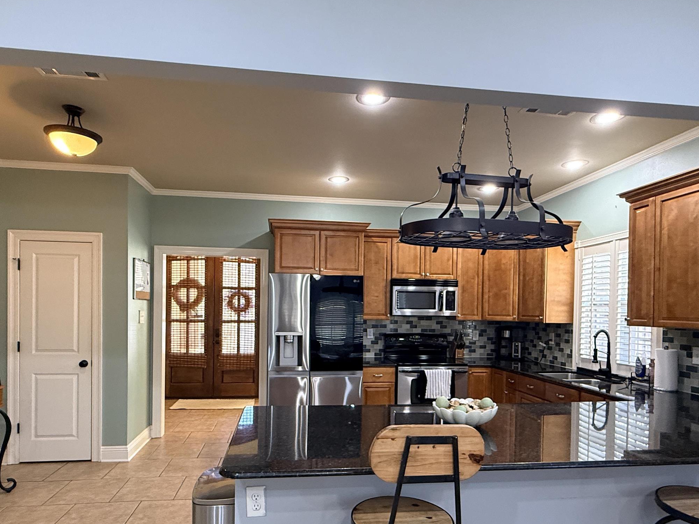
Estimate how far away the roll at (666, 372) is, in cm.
317.2
